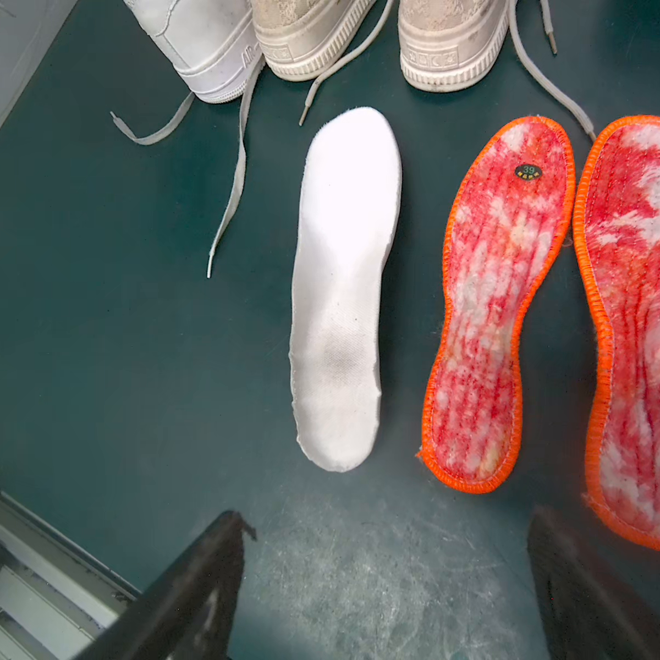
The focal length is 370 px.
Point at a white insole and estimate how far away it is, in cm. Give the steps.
Position in the image: (344, 287)
Edges: (324, 469), (359, 107)
Apparent size = sqrt((359 - 324)^2 + (469 - 107)^2) = 364 px
Actual size ≈ 25.9 cm
Distance = focal length * actual size / apparent size = 370 * 25.9 / 364 = 26.3 cm
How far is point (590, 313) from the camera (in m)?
0.226
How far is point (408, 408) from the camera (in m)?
0.240
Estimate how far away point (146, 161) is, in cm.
39.5
